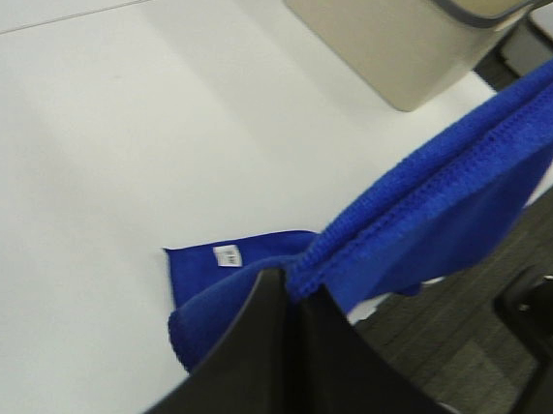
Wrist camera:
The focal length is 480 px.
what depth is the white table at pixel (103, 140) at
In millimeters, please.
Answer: ~592 millimetres.
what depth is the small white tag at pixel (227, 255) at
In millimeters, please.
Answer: ~556 millimetres.
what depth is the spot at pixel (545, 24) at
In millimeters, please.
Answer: ~2085 millimetres.
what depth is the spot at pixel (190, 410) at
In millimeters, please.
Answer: ~65 millimetres.
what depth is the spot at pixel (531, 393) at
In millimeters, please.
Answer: ~505 millimetres.
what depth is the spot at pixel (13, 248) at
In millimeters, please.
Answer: ~511 millimetres.
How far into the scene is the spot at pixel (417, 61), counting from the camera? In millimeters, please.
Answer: ~682 millimetres.
